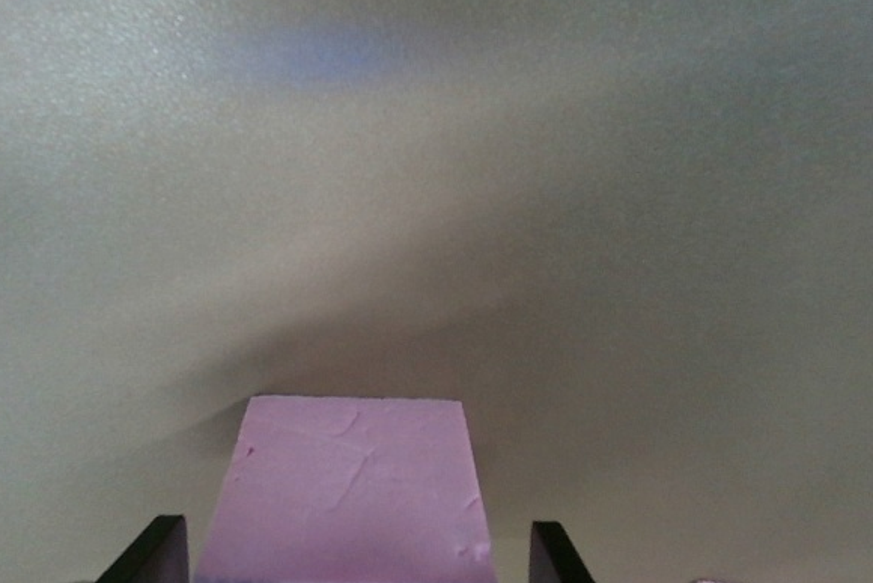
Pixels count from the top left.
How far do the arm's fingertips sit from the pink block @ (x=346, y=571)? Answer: It's 5.1 centimetres.
